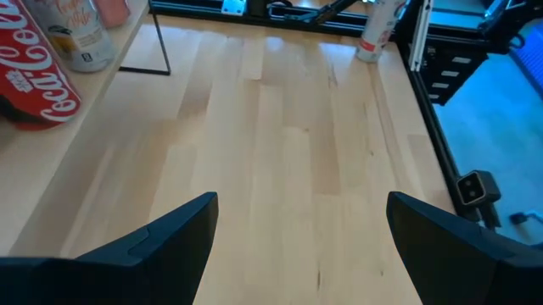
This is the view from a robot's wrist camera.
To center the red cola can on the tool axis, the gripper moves 21.8 cm to the left and 1.8 cm up.
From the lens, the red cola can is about 24.1 cm away.
